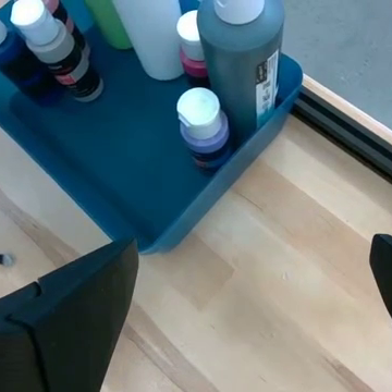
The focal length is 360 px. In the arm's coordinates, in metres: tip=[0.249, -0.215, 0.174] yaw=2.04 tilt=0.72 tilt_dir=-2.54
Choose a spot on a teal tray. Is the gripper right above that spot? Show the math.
Teal tray: pixel (134, 163)
Spot straight below the gripper: (271, 295)
Error right in the picture ≈ -0.120 m
Error up in the picture ≈ 0.117 m
Picture right, in the arm's axes = (cos(yaw), sin(yaw)) = (cos(2.04), sin(2.04)) = (-0.452, 0.892)
Picture up, in the arm's axes = (-sin(yaw), cos(yaw)) = (-0.892, -0.452)
Move = error right × picture right + error up × picture up = -0.120 × (-0.452, 0.892) + 0.117 × (-0.892, -0.452) = (-0.050, -0.160) m
Goal = tip + move = (0.249, -0.215) + (-0.050, -0.160) = (0.199, -0.375) m
Length of the move = √((-0.050)² + (-0.160)²) = 0.168 m
Lined up (within 0.02 m)? 0.168 ≥ 0.02, so no
